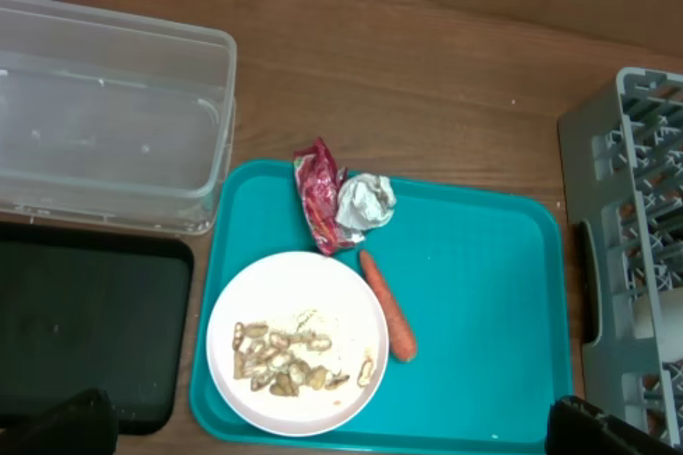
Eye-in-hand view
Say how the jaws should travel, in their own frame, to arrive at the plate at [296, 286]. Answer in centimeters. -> Left: 4.1 centimeters / down: 17.6 centimeters / forward: 35.5 centimeters.
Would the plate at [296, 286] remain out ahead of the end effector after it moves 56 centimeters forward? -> No.
